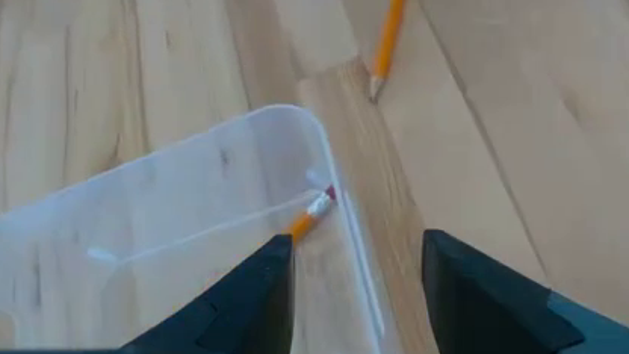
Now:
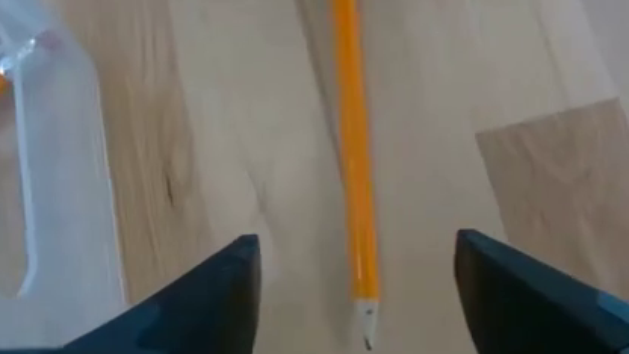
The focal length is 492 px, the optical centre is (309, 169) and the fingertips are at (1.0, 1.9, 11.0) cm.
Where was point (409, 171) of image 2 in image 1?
[587, 255]
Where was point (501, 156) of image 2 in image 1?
out of view
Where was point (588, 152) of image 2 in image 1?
out of view
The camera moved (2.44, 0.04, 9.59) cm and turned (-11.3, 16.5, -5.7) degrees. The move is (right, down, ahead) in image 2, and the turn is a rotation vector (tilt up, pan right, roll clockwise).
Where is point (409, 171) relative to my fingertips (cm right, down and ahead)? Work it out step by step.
Match in image 1: (587, 255)
Lens distortion: small
Without the rotation = (587, 255) rotated by (11.3, -16.5, 5.7) degrees = (415, 170)
Disparity in x = 415 - 409 = 6 px, too small to triangulate
Depth by eye: about 15.1 cm
Right of the camera = (x - centre x) * depth / focal length = (409 - 309) * 15.1 / 492 = 3.1 cm
Down from the camera = (y - centre y) * depth / focal length = (171 - 169) * 15.1 / 492 = 0.1 cm
Offset = (right, down, depth) - fingertips = (3.1, 0.1, 15.1) - (1.0, 1.9, 11.0) = (2.1, -1.8, 4.1) cm
If I closed now, would that point be between the fingertips? no
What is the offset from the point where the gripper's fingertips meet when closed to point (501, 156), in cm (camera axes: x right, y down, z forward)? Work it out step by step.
Match in image 1: out of view, so can't triangulate
Depth by eye: about 15.0 cm
Right of the camera = (x - centre x) * depth / focal length = (501 - 309) * 15.0 / 492 = 5.9 cm
Down from the camera = (y - centre y) * depth / focal length = (156 - 169) * 15.0 / 492 = -0.4 cm
Offset = (right, down, depth) - fingertips = (5.9, -0.4, 15.0) - (1.0, 1.9, 11.0) = (4.9, -2.3, 4.0) cm
If I closed now, would that point be between the fingertips? no
